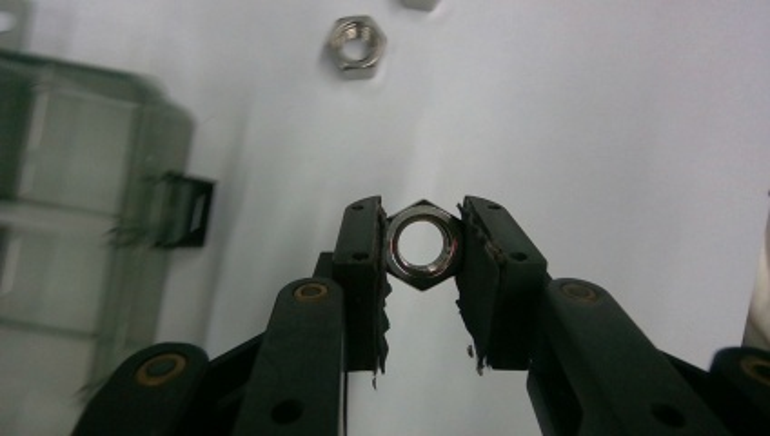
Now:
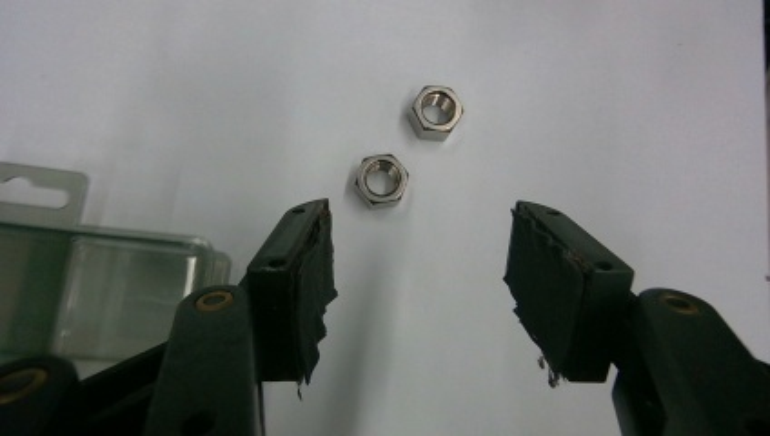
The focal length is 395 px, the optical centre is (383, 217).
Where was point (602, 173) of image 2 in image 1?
[604, 61]
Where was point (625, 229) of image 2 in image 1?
[620, 125]
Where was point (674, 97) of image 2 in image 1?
out of view
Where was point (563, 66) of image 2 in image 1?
out of view
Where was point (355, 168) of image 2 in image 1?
[329, 29]
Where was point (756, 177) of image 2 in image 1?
out of view
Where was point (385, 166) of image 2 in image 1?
[361, 30]
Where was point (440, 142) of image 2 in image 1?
[426, 13]
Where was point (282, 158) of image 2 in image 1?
[252, 16]
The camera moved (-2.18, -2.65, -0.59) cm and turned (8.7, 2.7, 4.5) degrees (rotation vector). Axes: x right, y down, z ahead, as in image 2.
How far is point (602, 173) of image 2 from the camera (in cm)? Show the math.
Match in image 1: (604, 61)
Lens distortion: small
Corrected for the turn = (604, 61) rotated by (-8.7, -2.7, -4.5) degrees = (561, 115)
Parallax in y = 115 - 173 = -58 px
Pixels from centre = 115 - 217 = -102 px
Depth = (focal length * move down - pixels from centre * move ahead) / parallax = (395 * (-2.65) - (-102) * (-0.59)) / (-58) = (-1046.75 - 60.18) / (-58) = -1106.93 / (-58) = 19.1 cm
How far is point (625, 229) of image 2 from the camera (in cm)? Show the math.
Match in image 1: (620, 125)
Lens distortion: small
Corrected for the turn = (620, 125) rotated by (-8.7, -2.7, -4.5) degrees = (584, 172)
Parallax in y = 172 - 229 = -57 px
Pixels from centre = 172 - 217 = -45 px
Depth = (focal length * move down - pixels from centre * move ahead) / parallax = (395 * (-2.65) - (-45) * (-0.59)) / (-57) = (-1046.75 - 26.55) / (-57) = -1073.3 / (-57) = 18.8 cm
